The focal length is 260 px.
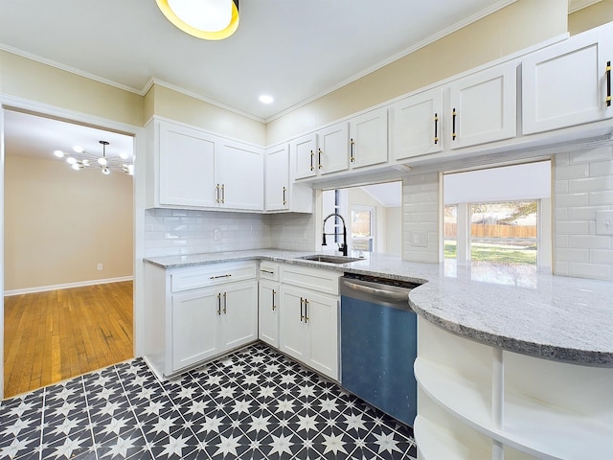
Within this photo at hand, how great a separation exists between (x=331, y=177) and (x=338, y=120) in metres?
0.52

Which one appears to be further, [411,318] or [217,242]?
[217,242]

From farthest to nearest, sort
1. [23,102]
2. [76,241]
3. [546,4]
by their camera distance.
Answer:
[76,241] → [23,102] → [546,4]

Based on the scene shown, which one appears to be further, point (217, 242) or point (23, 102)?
point (217, 242)

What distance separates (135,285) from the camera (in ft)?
8.13

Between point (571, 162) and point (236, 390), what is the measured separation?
2.65 metres

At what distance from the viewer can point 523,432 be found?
710 millimetres

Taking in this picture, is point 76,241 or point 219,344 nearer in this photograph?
point 219,344

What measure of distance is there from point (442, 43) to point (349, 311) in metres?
1.96

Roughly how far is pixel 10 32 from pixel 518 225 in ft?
18.2

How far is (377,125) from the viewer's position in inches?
80.2

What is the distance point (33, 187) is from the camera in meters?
4.76

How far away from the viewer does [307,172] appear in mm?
2596

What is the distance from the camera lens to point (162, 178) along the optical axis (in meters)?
2.30

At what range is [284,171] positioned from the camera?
9.36 ft

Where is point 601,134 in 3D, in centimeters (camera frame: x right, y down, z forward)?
(155, -50, 136)

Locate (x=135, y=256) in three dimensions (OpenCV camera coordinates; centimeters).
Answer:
(-162, 25, 246)

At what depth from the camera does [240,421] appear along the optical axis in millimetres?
1657

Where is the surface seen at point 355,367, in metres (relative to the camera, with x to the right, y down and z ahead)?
(0.35, 0.97, 1.83)

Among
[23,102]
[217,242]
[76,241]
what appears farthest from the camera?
[76,241]

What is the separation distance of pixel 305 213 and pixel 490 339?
95.5 inches

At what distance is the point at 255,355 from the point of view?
8.19ft

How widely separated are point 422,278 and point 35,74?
3167mm
